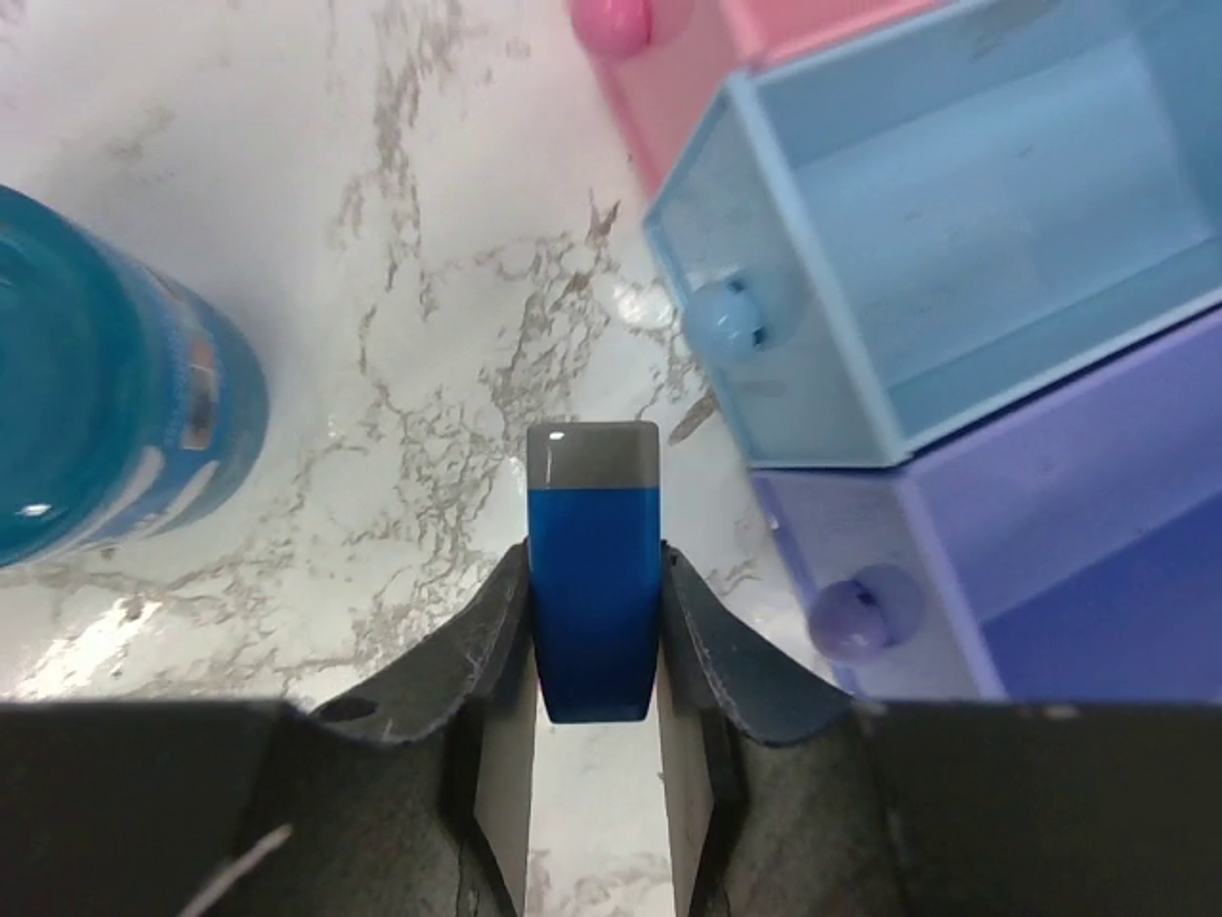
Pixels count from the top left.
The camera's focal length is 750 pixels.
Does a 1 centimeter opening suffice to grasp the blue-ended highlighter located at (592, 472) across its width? no
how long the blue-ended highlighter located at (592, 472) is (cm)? about 5.1 centimeters
